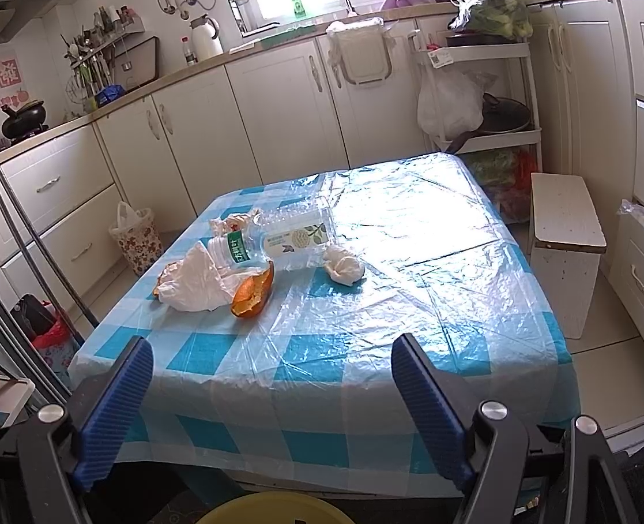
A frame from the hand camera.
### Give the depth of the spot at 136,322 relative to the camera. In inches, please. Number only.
14.7

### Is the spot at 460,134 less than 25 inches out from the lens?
no

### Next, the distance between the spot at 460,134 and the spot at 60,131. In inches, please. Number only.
61.0

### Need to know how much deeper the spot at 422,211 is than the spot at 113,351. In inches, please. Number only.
5.0

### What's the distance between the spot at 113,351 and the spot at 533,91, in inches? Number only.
47.7

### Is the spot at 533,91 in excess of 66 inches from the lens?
no

